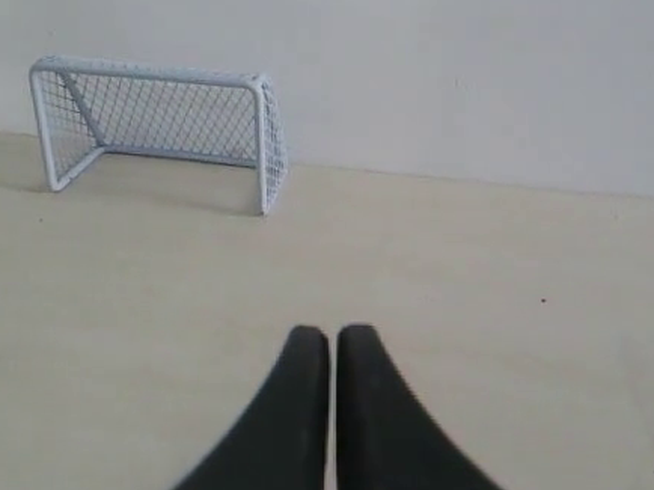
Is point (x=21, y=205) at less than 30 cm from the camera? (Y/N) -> N.
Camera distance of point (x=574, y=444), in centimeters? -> 44.1 cm or so.
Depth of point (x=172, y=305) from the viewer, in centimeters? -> Estimated at 54.1 cm.
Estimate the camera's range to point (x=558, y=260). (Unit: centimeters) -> Somewhere near 59.2 cm.
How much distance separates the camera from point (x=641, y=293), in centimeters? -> 55.8 cm from the camera.
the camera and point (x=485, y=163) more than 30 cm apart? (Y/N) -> Y.
